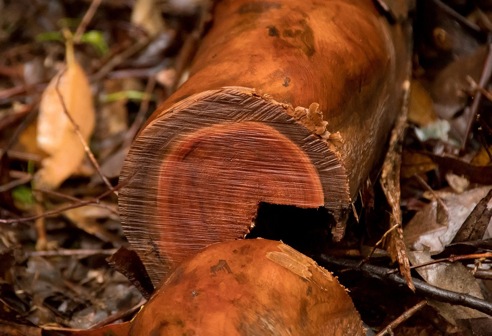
How much length does the log cut end have?
[A] 10 centimetres [B] 6 centimetres [C] 16 centimetres
-> [A] 10 centimetres
What's the end-to-end length of the fallen dry leaf at <62, 126>?
[A] 6 centimetres [B] 10 centimetres [C] 18 centimetres
-> [B] 10 centimetres
What width must the gripper clear to close on the fallen dry leaf at <62, 126>?
[A] 4 centimetres [B] 7 centimetres [C] 29 centimetres [D] 15 centimetres
-> [A] 4 centimetres
